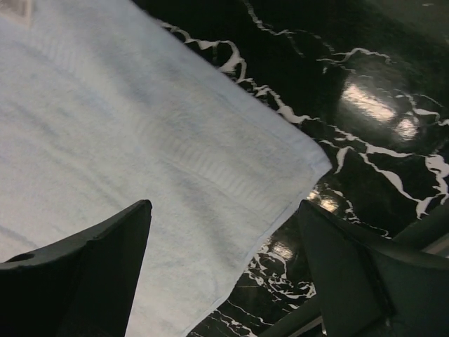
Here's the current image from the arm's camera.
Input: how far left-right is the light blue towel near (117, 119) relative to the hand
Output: 9.1 centimetres left
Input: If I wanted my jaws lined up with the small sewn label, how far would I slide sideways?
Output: 16.1 centimetres left
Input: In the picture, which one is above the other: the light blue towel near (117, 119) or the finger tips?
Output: the light blue towel near (117, 119)
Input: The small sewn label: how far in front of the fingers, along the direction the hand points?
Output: 14.6 centimetres
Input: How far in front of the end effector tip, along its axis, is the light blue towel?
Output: 10.3 centimetres
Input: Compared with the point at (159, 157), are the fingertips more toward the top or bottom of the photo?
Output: bottom
